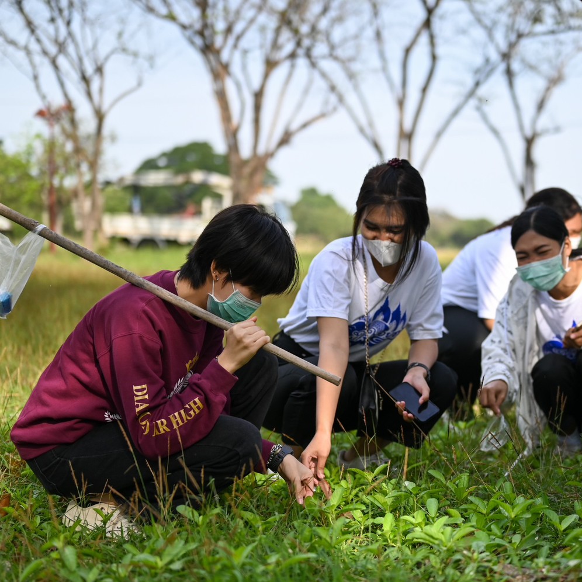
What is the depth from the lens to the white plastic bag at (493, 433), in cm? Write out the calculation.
Edges: (480, 450), (507, 423)
Real span across the view ≈ 17.7 cm
Span in the image = √((507 - 480)² + (450 - 423)²) = 38 px
Focal length ≈ 850 px
Depth = focal length · real span / span in the image = 850 · 17.7 / 38 = 395.9 cm
